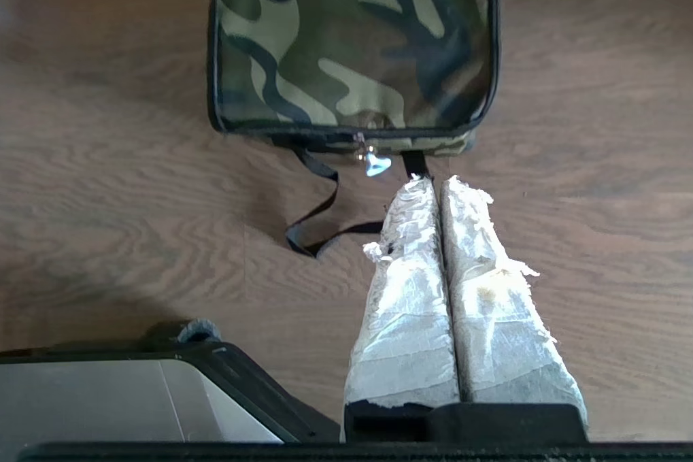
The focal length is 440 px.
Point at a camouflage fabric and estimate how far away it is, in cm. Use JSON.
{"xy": [353, 51], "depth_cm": 47.3}
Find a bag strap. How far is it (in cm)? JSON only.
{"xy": [413, 156], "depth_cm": 50.0}
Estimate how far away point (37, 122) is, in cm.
68.2
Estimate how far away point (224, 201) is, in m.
0.644
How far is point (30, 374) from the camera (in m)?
0.382
